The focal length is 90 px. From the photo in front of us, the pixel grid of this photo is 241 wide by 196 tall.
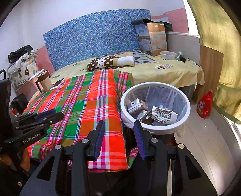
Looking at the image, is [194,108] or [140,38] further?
[140,38]

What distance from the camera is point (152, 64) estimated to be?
2.691ft

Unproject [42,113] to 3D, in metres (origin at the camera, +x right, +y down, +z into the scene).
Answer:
(-0.168, 0.029, 0.155)

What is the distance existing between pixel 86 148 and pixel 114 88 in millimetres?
349

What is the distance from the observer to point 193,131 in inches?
24.36

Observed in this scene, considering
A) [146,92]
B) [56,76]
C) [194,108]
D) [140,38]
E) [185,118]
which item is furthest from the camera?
[140,38]

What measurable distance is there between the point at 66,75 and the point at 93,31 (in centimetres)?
86.0

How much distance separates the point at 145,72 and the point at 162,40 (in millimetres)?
824

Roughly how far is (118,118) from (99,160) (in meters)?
0.136

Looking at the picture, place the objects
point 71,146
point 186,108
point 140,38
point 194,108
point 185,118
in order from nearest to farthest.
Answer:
1. point 71,146
2. point 185,118
3. point 186,108
4. point 194,108
5. point 140,38

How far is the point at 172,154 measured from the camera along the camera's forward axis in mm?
62

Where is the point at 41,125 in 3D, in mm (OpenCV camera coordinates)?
(-115, 38, 102)

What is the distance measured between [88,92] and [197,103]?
3.889 feet

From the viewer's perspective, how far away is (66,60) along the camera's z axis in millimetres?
1363

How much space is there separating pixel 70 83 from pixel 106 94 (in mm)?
324

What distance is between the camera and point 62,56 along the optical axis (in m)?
1.306

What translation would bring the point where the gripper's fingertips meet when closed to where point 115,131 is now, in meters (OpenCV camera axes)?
(-0.009, 0.040, 0.095)

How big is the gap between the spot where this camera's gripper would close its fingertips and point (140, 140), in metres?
0.050

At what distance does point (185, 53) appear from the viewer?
81.7 centimetres

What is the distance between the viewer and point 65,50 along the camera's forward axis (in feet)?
4.094

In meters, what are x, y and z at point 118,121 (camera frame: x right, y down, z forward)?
(0.002, 0.059, 0.257)

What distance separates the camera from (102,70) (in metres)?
0.584

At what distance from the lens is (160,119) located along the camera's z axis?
0.804 ft

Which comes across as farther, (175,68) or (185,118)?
(175,68)

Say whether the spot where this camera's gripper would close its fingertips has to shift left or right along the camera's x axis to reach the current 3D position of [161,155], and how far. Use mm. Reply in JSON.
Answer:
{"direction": "right", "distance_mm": 33}

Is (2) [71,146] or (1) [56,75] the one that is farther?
(1) [56,75]

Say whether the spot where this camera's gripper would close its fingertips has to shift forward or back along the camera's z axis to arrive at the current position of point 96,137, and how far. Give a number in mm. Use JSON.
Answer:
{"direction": "back", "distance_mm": 45}
